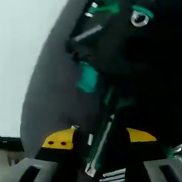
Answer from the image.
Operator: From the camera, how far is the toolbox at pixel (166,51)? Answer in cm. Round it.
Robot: 9 centimetres.
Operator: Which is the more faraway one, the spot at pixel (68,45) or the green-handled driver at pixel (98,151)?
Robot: The spot at pixel (68,45).
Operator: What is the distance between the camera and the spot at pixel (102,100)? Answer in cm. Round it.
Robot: 18 centimetres.
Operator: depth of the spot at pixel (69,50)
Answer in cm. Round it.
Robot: 20 centimetres.
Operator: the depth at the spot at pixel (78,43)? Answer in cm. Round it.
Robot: 19 centimetres.
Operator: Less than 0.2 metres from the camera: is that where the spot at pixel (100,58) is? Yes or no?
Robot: Yes.
